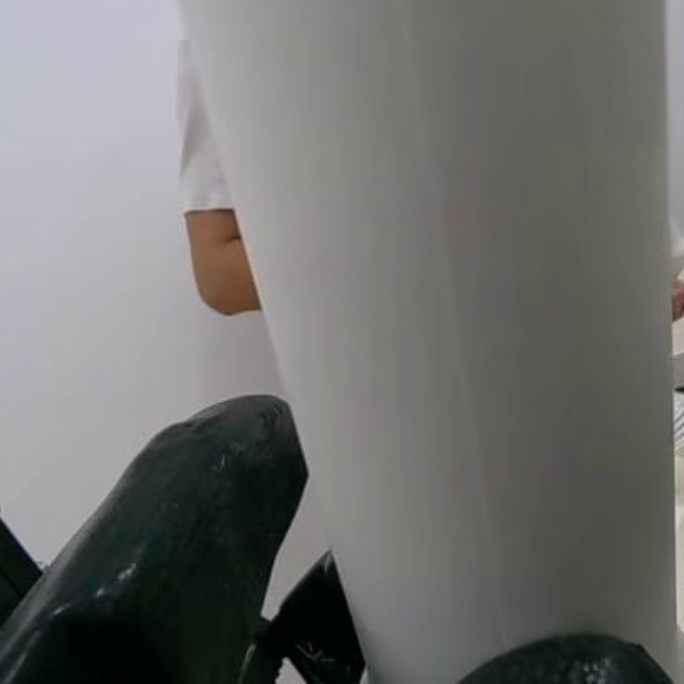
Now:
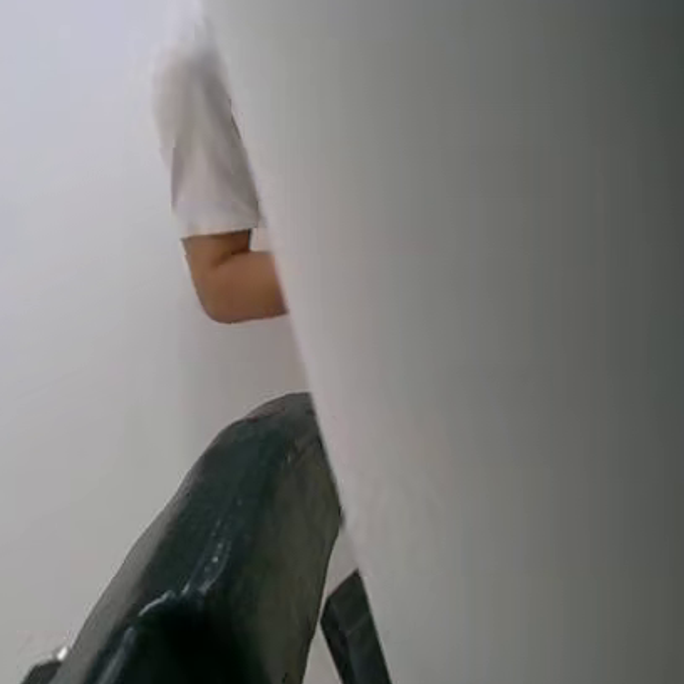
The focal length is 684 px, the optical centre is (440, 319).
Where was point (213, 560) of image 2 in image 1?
on the gripper
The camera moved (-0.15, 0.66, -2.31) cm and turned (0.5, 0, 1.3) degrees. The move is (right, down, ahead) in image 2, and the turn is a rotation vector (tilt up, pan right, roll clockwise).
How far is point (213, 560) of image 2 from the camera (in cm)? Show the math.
In image 1: it moves with the camera, so can't triangulate
Estimated depth ≈ 6.0 cm
